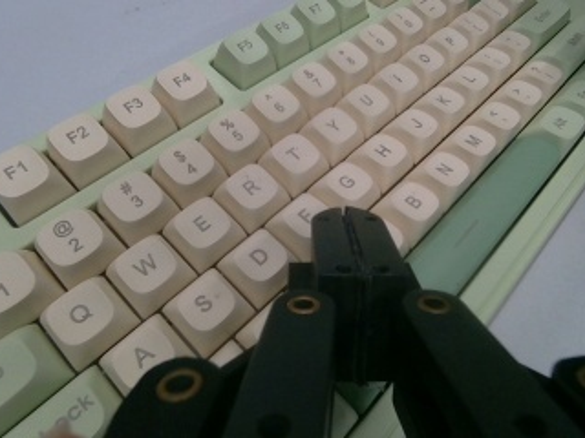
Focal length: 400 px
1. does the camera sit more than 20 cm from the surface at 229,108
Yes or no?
no
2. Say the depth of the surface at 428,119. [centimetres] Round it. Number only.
14
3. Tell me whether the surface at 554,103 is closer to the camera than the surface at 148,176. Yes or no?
no
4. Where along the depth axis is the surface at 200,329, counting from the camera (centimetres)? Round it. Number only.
10
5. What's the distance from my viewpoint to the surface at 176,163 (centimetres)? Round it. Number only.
12
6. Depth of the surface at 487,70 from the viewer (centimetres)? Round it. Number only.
16
